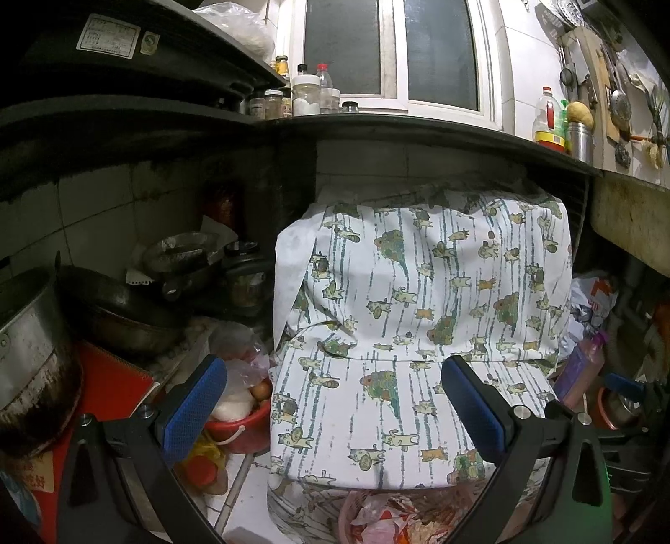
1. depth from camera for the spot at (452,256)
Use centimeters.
48.3
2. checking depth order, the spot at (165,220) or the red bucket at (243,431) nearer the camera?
red bucket at (243,431)
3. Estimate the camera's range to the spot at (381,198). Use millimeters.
716
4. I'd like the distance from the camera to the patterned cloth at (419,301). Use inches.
20.4
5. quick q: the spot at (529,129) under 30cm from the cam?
no
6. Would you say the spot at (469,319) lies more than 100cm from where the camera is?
no
